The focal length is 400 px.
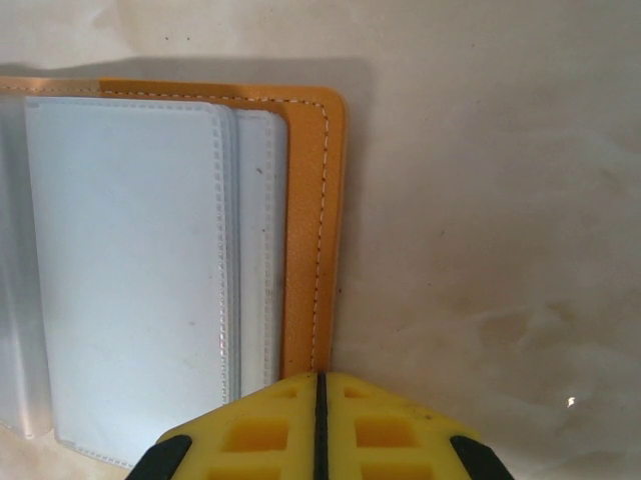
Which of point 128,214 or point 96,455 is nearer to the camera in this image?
point 128,214

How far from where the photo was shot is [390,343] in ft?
0.29

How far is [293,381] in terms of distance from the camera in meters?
0.08

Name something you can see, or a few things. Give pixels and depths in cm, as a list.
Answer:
- credit cards [125,270]: 9.0 cm
- beige marbled tabletop [482,199]: 7.7 cm

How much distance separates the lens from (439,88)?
7.5cm

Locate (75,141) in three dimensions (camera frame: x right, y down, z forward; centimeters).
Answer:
(-5.4, -2.3, 8.6)

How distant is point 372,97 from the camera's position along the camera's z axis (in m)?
0.08

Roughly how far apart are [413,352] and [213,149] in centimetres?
6.0

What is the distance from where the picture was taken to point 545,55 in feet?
0.23

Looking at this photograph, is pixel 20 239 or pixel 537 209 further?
pixel 20 239

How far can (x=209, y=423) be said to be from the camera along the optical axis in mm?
68

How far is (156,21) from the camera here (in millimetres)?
90

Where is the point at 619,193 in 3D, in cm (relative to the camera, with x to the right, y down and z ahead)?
(5.3, -0.9, 7.0)

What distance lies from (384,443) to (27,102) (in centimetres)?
10.6

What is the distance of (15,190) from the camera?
95 millimetres
